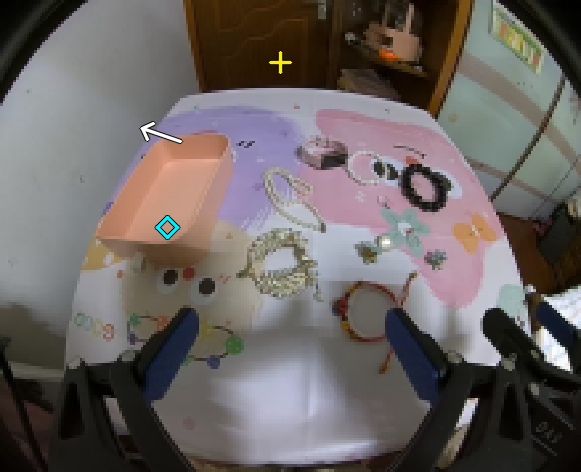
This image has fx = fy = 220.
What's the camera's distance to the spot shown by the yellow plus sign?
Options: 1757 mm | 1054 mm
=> 1054 mm
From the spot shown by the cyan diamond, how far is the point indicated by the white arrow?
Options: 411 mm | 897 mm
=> 897 mm
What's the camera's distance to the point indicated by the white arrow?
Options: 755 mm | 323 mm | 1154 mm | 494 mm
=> 755 mm
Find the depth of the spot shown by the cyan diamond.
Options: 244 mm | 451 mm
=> 244 mm
